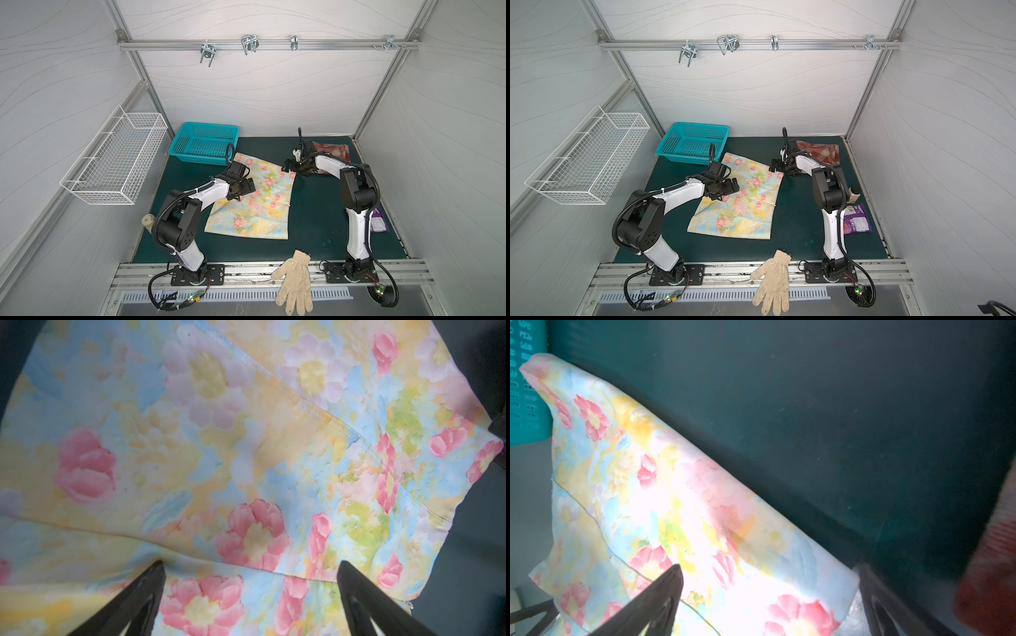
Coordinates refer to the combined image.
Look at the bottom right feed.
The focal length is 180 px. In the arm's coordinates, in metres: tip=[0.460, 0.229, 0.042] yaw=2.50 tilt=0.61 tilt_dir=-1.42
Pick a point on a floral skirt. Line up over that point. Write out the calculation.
Floral skirt: pixel (674, 497)
Going straight down, the gripper lands at: (767, 574)
Offset right in the picture ≈ -0.089 m
Offset up in the picture ≈ 0.030 m
Picture right, in the arm's axes = (cos(yaw), sin(yaw)) = (cos(2.50), sin(2.50)) = (-0.801, 0.598)
Picture up, in the arm's axes = (-sin(yaw), cos(yaw)) = (-0.598, -0.801)
Move = offset right × picture right + offset up × picture up = -0.089 × (-0.801, 0.598) + 0.030 × (-0.598, -0.801) = (0.053, -0.077) m
Target = tip + move = (0.460, 0.229) + (0.053, -0.077) = (0.513, 0.152) m
Distance to move = √(0.053² + (-0.077)²) = 0.093 m
Already lined up (within 0.02 m)? 0.093 ≥ 0.02, so no
